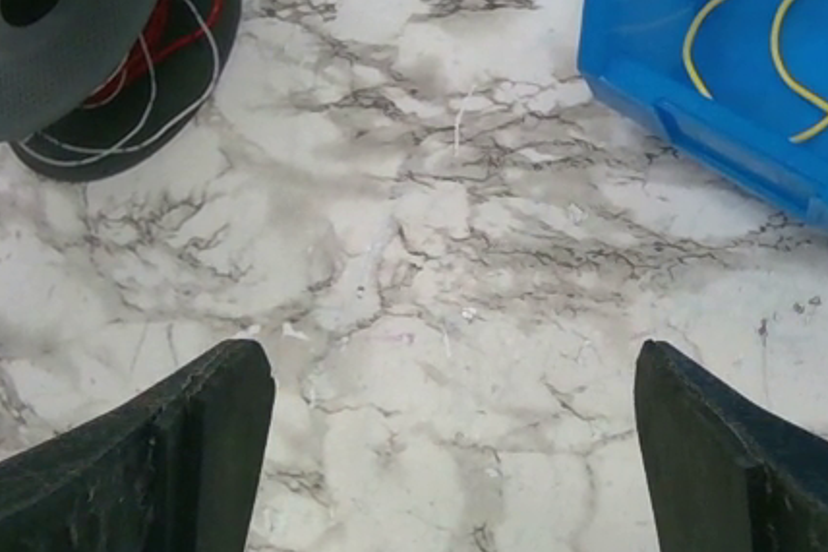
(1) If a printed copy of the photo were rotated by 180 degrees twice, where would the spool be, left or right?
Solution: left
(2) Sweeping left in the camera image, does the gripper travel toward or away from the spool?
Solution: toward
